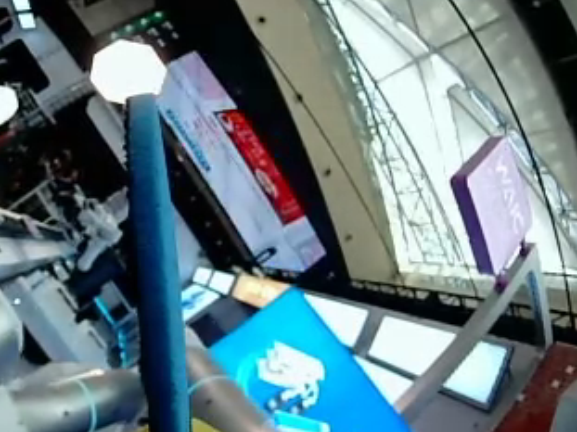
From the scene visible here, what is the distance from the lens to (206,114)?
20.038 ft

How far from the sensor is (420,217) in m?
5.575

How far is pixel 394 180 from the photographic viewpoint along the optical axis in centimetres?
570.3

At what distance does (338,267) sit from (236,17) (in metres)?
4.427

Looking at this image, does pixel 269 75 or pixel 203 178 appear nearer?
pixel 269 75

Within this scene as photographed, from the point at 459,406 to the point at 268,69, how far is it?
16.447ft

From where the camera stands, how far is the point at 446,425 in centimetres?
234.4

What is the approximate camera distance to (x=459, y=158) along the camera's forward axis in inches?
195.68

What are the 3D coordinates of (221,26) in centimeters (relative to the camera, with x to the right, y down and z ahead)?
(-85.9, -297.2, 558.6)

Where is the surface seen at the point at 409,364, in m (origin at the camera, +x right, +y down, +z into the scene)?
(1.114, 1.226, 3.166)

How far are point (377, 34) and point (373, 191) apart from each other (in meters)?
2.424

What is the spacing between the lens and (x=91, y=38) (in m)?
5.369

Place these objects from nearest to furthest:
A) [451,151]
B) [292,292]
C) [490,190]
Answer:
[292,292], [490,190], [451,151]

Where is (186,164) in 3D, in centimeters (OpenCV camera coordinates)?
(-163.6, -86.9, 625.2)

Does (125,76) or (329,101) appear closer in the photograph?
(125,76)

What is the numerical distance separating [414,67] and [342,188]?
2240 mm

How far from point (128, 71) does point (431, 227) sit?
4.577 metres

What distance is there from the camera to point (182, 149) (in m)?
6.124

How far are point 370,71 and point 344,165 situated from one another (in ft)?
5.030

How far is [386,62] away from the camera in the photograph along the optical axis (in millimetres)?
5175

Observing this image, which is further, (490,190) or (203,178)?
(203,178)

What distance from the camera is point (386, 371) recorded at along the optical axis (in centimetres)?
325.8

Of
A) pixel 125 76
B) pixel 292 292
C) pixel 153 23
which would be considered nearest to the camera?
pixel 292 292
